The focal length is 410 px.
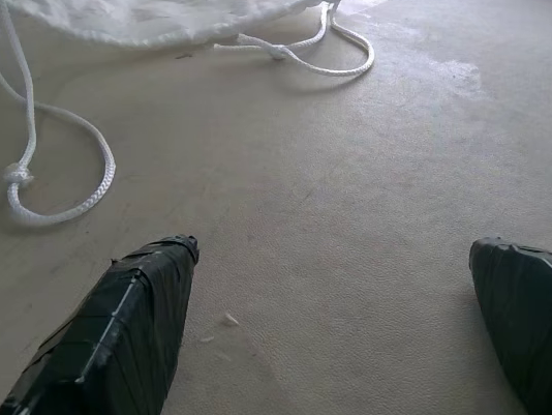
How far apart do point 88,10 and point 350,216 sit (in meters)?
0.20

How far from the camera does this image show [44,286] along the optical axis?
0.372 feet

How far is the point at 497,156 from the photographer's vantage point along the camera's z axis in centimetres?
14.4

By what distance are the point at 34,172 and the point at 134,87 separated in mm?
64

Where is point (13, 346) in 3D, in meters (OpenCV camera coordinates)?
(-0.064, 0.034, 0.100)

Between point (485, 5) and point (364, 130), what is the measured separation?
15.3 centimetres

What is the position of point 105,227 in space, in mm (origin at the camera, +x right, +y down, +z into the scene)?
(-53, 6, 129)

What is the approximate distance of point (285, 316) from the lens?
0.339 ft

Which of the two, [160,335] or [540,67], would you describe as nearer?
[160,335]

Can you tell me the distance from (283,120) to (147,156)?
5.5cm

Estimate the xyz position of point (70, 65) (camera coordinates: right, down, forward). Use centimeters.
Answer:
(-10.2, -7.0, 20.6)

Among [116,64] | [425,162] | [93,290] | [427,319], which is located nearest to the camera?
[93,290]

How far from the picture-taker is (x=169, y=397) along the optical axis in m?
0.09

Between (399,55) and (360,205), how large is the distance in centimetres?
11.0

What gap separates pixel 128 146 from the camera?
158mm

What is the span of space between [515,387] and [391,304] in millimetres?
33

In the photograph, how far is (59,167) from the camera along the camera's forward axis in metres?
0.15

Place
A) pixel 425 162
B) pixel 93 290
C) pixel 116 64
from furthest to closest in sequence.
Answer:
pixel 116 64, pixel 425 162, pixel 93 290

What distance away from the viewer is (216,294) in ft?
0.36

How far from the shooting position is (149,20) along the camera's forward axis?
9.15 inches

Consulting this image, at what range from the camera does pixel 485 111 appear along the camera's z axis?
0.17 meters

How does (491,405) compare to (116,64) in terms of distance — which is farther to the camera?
(116,64)

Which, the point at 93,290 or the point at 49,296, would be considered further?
the point at 49,296
